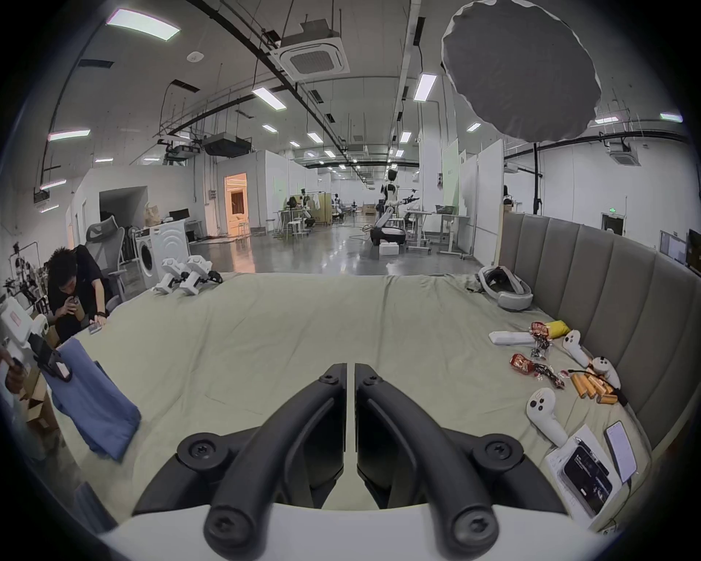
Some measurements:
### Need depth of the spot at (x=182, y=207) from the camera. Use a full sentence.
The spot at (x=182, y=207) sits 17.7 feet from the camera.

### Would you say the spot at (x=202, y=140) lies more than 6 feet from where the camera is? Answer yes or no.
yes

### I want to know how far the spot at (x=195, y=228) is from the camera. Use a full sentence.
Measured from the camera, the spot at (x=195, y=228) is 19.6 feet away.

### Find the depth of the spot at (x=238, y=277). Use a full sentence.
The z-distance from the camera to the spot at (x=238, y=277) is 3.3 feet.

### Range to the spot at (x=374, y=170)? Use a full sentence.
The distance between the lens and the spot at (x=374, y=170) is 21.6 feet.

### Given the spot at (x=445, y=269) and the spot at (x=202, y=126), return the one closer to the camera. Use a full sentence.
Of the spot at (x=445, y=269) and the spot at (x=202, y=126), nearest the camera position is the spot at (x=445, y=269).

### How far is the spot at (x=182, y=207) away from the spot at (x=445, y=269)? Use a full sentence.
In the real scene, the spot at (x=182, y=207) and the spot at (x=445, y=269) are separated by 26.3 feet, point to point.

